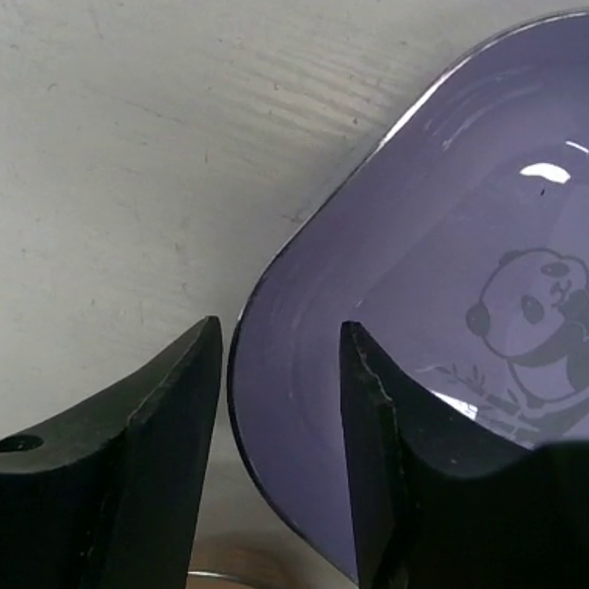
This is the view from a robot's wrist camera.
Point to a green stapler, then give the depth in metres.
Green stapler not found
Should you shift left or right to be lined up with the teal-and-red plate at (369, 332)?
No teal-and-red plate in this image
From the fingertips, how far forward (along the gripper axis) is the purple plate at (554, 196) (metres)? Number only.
0.037
